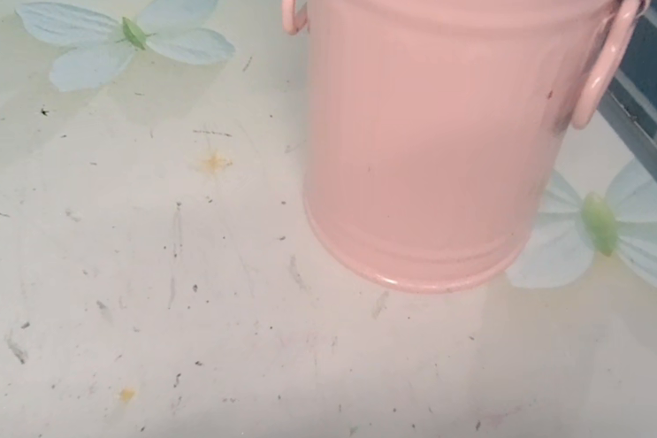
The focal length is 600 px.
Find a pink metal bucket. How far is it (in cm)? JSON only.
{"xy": [469, 47], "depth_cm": 14.9}
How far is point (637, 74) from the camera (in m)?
0.36
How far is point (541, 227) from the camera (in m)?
0.25
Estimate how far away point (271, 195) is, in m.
0.25
